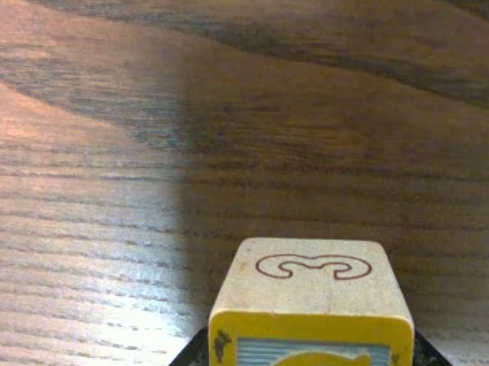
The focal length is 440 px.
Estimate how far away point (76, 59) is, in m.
0.083
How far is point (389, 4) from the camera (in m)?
0.078
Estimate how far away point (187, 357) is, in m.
0.078
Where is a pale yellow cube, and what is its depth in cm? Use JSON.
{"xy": [310, 316], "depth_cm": 6.9}
